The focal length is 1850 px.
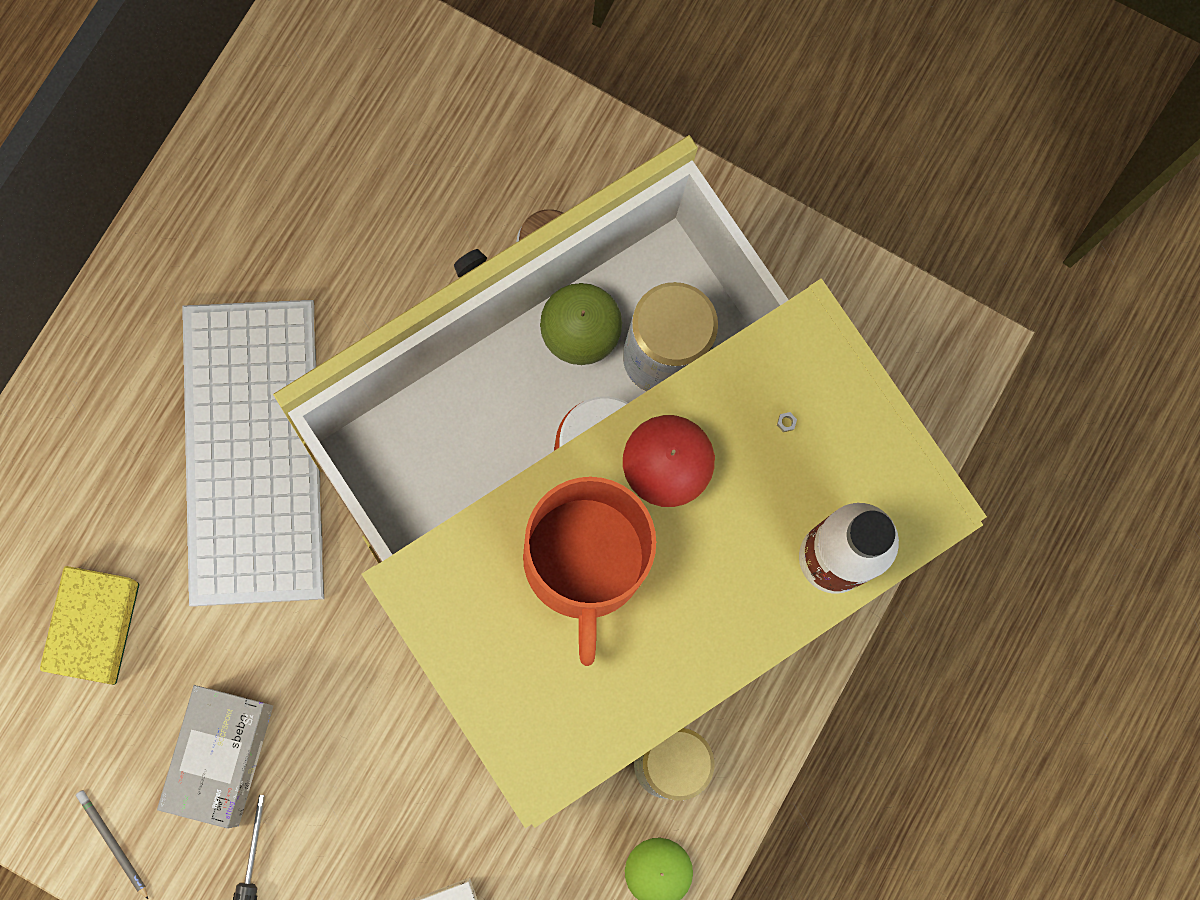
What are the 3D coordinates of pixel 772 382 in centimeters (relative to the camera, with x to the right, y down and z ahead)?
(12.8, -5.0, 137.7)

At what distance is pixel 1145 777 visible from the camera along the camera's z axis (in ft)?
8.82

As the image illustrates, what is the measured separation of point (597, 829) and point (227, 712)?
37.4cm

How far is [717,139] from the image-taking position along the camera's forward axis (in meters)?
2.82

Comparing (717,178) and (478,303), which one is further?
(717,178)

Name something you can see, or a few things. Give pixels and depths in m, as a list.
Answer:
- box (215, 757): 1.719 m
- can (668, 333): 1.417 m

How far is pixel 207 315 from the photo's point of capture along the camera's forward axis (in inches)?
72.84

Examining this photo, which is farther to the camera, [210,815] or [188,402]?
[188,402]

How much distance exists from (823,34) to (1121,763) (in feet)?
3.88

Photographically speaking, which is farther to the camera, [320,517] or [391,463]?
[320,517]

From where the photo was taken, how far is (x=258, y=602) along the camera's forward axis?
1815 mm

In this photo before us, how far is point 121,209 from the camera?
188.2cm

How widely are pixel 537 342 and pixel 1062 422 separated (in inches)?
56.83

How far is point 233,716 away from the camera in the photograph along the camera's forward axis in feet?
5.66

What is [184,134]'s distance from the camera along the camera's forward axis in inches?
74.74

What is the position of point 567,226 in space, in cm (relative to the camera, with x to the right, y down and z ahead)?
(-2.5, -16.9, 140.3)

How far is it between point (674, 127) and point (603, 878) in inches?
54.02

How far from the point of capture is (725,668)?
1.34 meters
